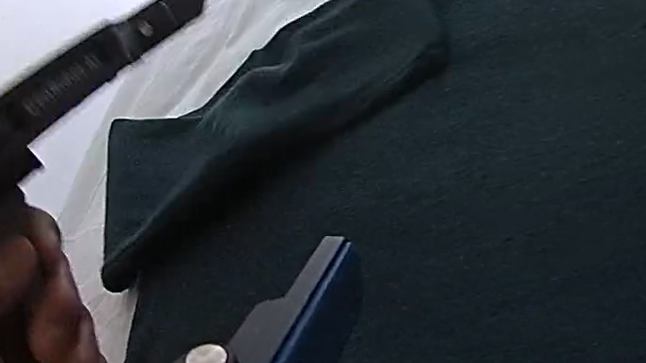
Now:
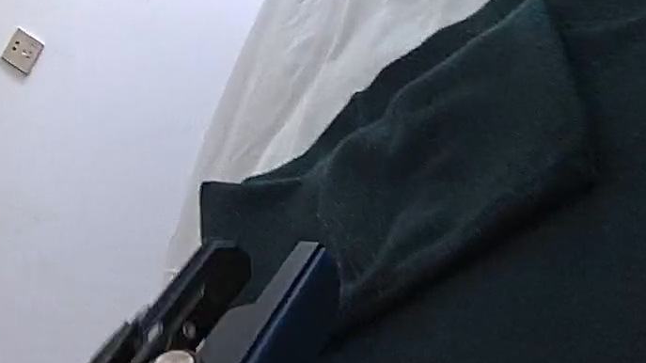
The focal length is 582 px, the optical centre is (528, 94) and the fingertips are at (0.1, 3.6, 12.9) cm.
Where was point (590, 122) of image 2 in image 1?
[443, 29]
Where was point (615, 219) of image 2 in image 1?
[454, 77]
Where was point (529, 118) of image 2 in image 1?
[396, 35]
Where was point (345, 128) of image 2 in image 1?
[244, 71]
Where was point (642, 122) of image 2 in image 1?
[475, 21]
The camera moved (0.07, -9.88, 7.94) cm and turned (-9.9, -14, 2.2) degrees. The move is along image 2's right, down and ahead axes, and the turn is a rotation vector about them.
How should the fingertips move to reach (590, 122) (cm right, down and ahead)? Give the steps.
In image 1: (443, 29)
Lens distortion: small
With the camera's turn undone = (443, 29) rotated by (9.9, 14, -2.2) degrees = (581, -75)
Disparity in y = -75 - 122 = -197 px
Pixels from centre = -75 - 94 = -169 px
Depth = (focal length * move down - pixels from centre * move ahead) / disparity = (582 * (-9.88) - (-169) * 7.94) / (-197) = (-5750.16 - (-1341.86)) / (-197) = -4408.3 / (-197) = 22.4 cm
Right of the camera = (x - centre x) * depth / focal length = (590 - 528) * 22.4 / 582 = 2.4 cm
Down from the camera = (y - centre y) * depth / focal length = (122 - 94) * 22.4 / 582 = 1.1 cm
From the fingertips = (right, down, depth) - fingertips = (2.4, 1.1, 22.4) - (0.1, 3.6, 12.9) = (2.3, -2.5, 9.5) cm
Between the fingers? no
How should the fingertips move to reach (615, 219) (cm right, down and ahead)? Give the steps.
In image 1: (454, 77)
Lens distortion: small
With the camera's turn undone = (454, 77) rotated by (9.9, 14, -2.2) degrees = (595, -25)
Disparity in y = -25 - 219 = -244 px
Pixels from centre = -25 - 94 = -119 px
Depth = (focal length * move down - pixels from centre * move ahead) / disparity = (582 * (-9.88) - (-119) * 7.94) / (-244) = (-5750.16 - (-944.86)) / (-244) = -4805.3 / (-244) = 19.7 cm
Right of the camera ≈ 3.0 cm
Down from the camera ≈ 4.4 cm
From the fingertips = (right, down, depth) - fingertips = (3.0, 4.4, 19.7) - (0.1, 3.6, 12.9) = (2.9, 0.8, 6.8) cm
Between the fingers? no
